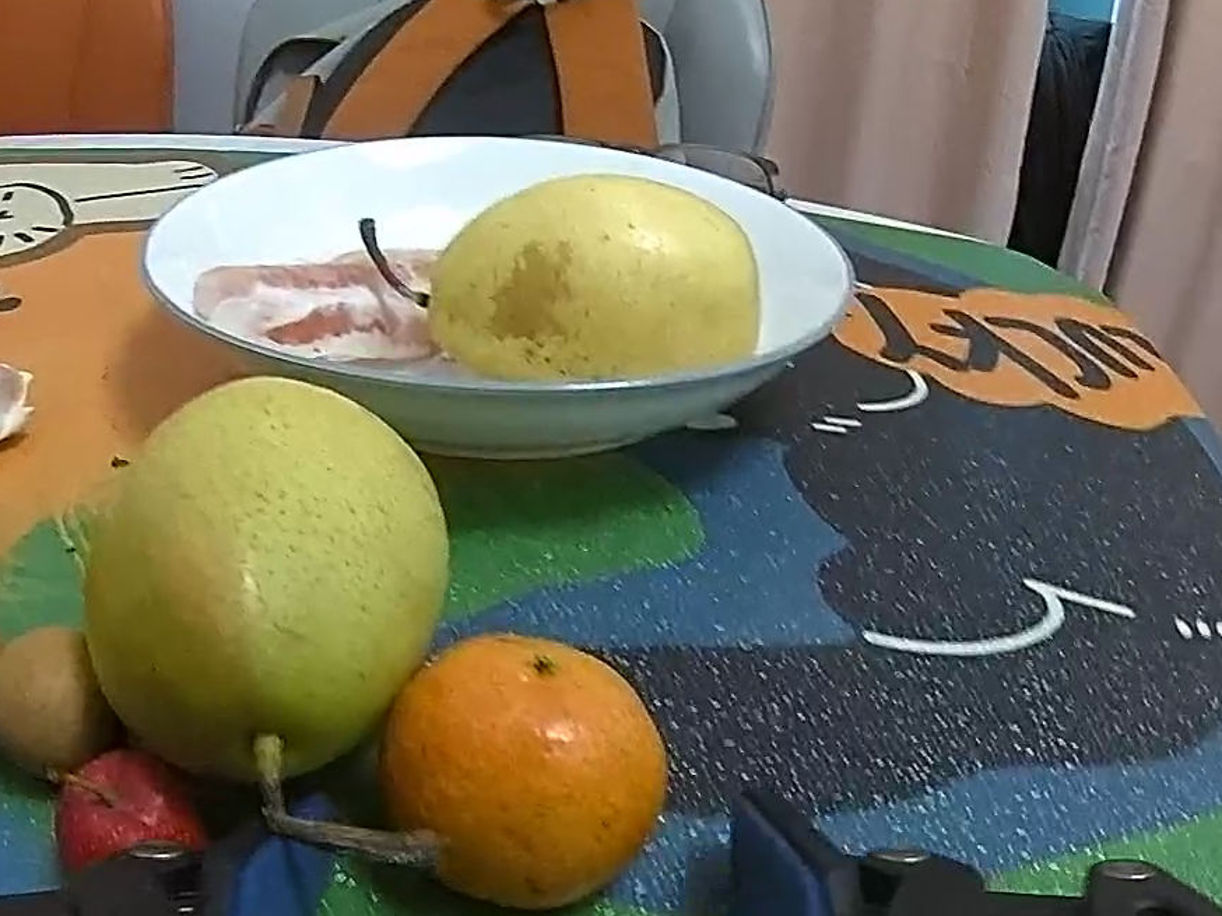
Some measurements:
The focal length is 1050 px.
(1) If a finger tracing straight across the picture must touch the pear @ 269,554 before the orange @ 525,755, does it start from the left or right?
Solution: left
(2) Once the photo is flipped top to bottom, which side of the frame holds the plate @ 299,207, right or left?
Solution: left
(3) If this photo were mirrored horizontally, would the pear appear to the right or left of the orange @ 525,755?
Solution: right
